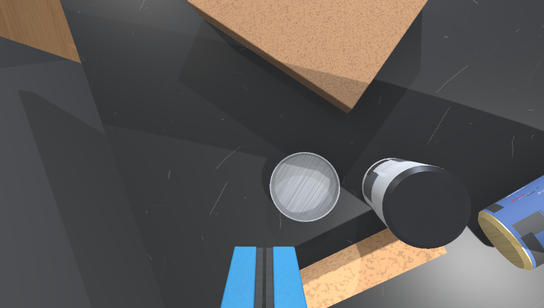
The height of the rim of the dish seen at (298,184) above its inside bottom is 0.6 in.
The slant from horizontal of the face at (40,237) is 90 deg.
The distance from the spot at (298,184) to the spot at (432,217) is 6.3 in.
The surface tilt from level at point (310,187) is 0 deg.
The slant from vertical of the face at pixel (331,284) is 90 deg.
